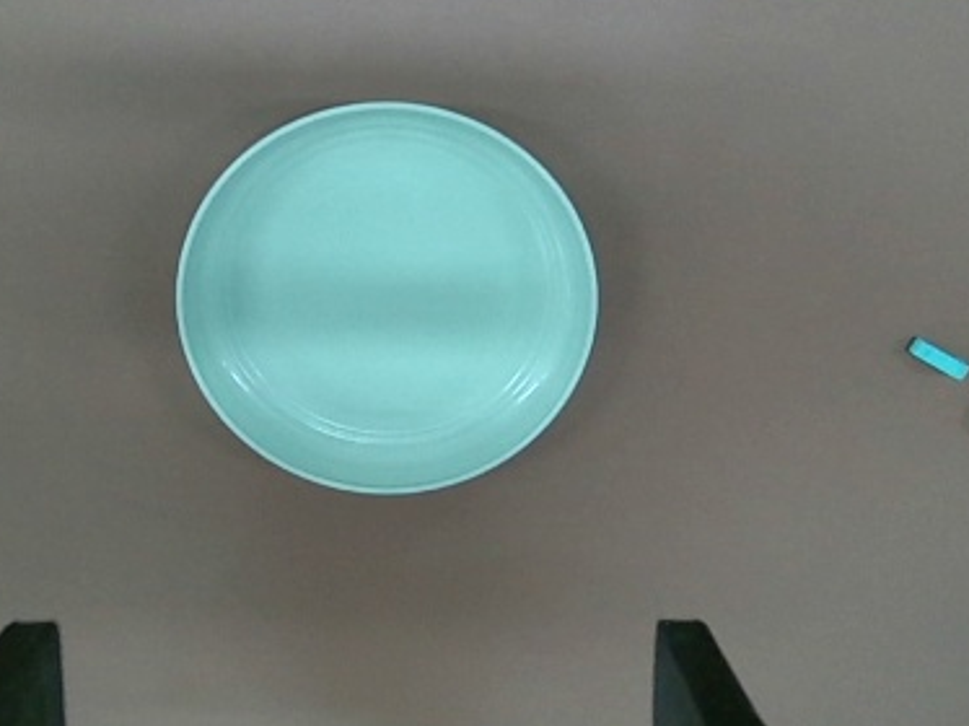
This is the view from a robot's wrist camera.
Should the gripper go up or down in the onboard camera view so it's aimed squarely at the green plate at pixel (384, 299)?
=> up
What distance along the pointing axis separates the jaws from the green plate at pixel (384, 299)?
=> about 33.8 cm
